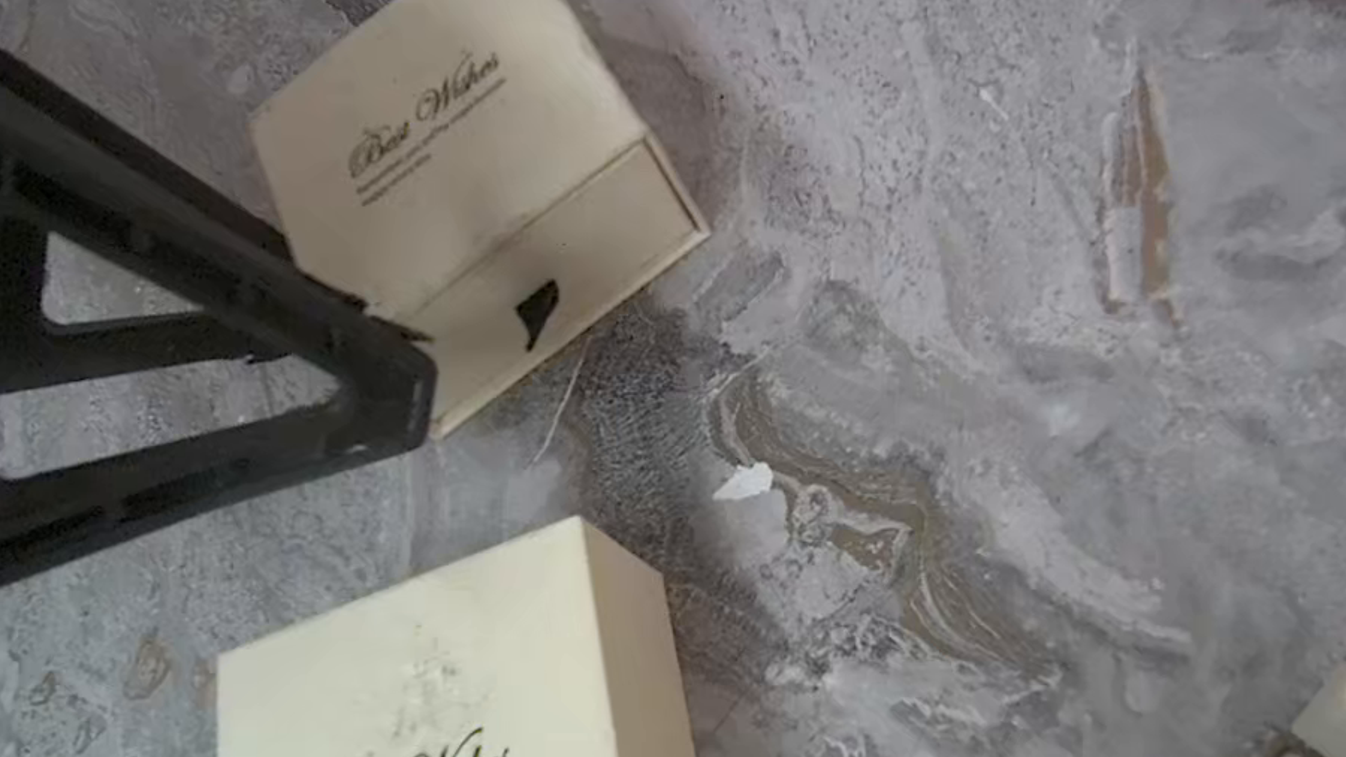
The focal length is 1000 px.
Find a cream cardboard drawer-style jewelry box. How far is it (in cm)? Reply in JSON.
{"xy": [477, 196], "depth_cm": 20.5}
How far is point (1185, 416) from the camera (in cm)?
18.3
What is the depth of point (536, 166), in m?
0.202
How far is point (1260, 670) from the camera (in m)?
0.166
